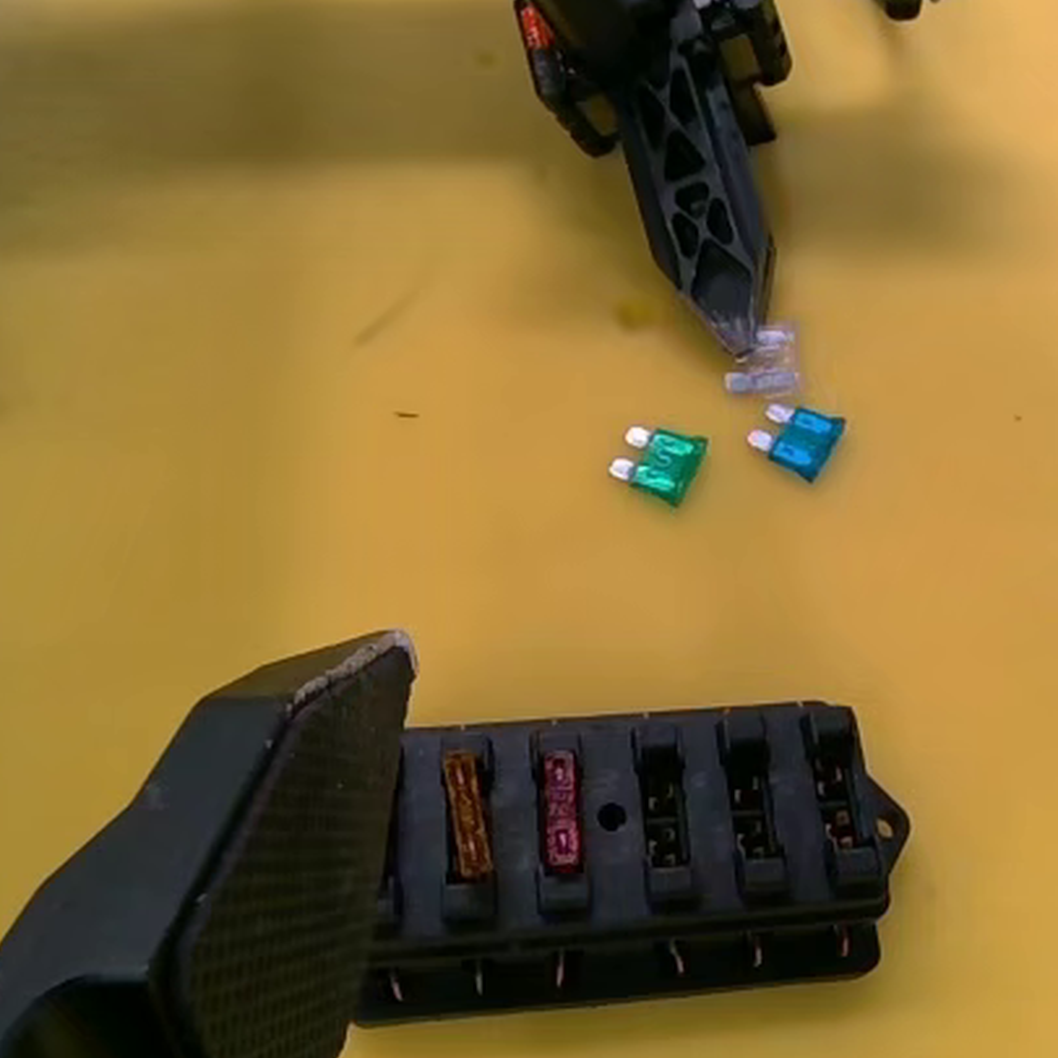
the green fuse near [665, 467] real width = 2 centimeters
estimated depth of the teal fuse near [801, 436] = 24 centimeters
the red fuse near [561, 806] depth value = 16 centimeters
